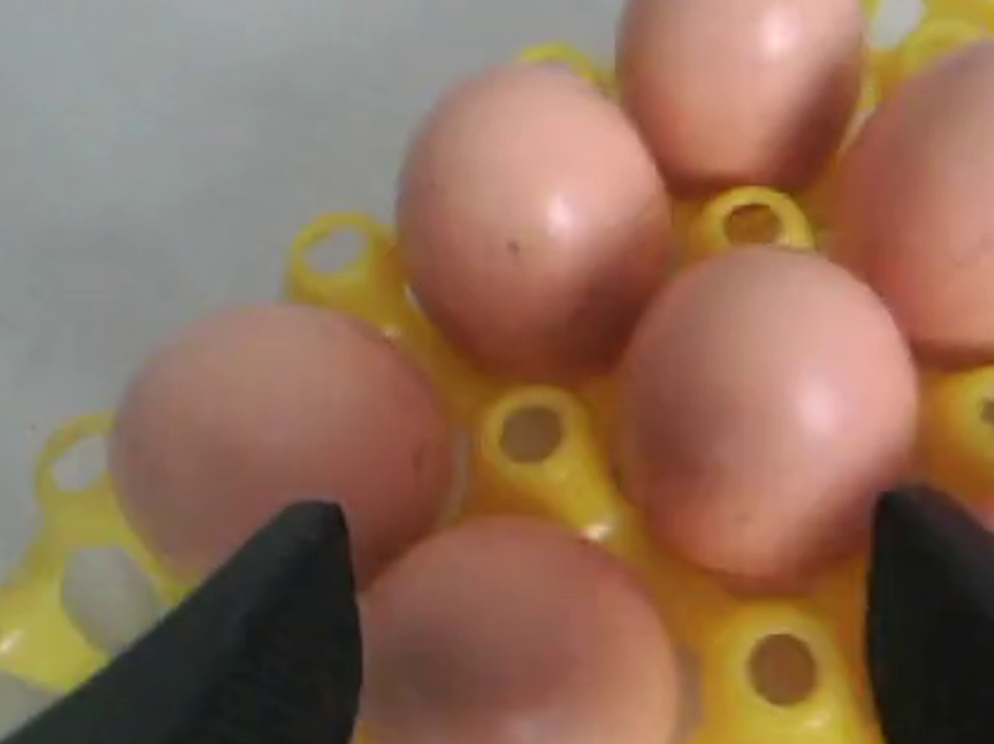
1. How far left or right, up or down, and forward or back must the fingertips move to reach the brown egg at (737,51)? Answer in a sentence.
The displacement from the fingertips to the brown egg at (737,51) in the end-effector frame is 2.1 cm right, 4.0 cm up and 7.8 cm forward.
